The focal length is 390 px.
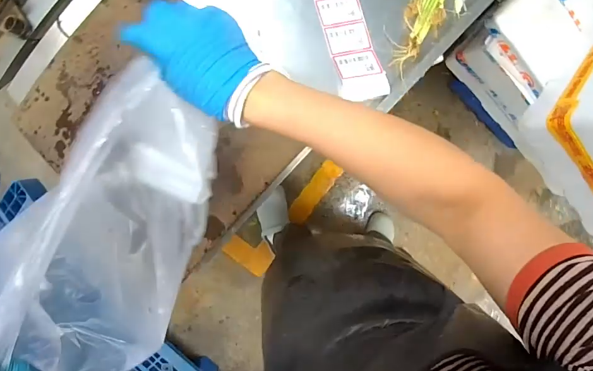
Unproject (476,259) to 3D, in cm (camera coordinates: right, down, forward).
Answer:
(14.8, 6.0, 29.3)

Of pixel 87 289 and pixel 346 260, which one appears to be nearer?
pixel 87 289

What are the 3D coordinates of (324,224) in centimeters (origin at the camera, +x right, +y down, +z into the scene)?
(11.0, 15.2, 152.6)

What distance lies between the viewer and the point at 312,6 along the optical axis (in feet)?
1.93

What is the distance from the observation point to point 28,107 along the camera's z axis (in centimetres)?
77.7

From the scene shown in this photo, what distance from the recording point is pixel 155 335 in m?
0.47

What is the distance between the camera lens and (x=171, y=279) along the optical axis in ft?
1.61

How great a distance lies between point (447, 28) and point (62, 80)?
2.744 ft

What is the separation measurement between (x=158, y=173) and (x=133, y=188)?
0.840 feet

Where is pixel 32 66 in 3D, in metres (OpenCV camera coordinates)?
(-0.719, -0.334, 0.844)

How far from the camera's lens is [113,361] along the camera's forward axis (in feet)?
1.64

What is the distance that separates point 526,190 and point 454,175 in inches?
58.00

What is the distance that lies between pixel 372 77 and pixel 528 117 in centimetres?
42.6

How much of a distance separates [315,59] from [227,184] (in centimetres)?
35.3

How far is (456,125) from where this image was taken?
1450mm

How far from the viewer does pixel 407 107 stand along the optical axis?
1.43m

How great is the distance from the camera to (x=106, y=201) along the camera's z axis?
1.952 ft

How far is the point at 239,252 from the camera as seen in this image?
1.40 metres

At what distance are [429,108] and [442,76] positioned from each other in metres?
0.14
